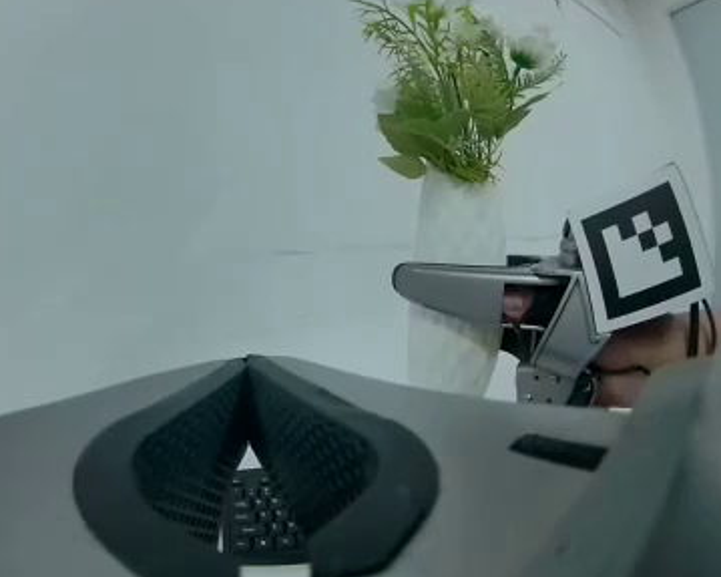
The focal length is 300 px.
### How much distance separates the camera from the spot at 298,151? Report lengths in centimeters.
approximately 64.3 cm

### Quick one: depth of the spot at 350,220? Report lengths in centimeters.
approximately 72.6 cm

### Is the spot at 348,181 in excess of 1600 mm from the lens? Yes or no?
no

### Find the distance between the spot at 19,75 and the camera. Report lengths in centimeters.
approximately 28.6 cm

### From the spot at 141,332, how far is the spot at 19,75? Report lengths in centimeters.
approximately 72.3 cm

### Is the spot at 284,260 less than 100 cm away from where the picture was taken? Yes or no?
yes

